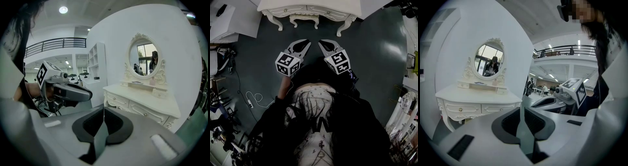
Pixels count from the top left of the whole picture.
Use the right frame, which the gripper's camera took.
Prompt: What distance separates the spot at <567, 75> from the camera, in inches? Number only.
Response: 130.3

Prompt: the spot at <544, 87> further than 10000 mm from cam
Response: No

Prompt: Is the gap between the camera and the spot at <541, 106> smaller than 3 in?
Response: No

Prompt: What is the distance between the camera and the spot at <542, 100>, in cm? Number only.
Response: 16.2

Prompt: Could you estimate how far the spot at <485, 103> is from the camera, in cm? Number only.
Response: 37.2

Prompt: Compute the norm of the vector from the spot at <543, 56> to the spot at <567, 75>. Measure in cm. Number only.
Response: 270.7

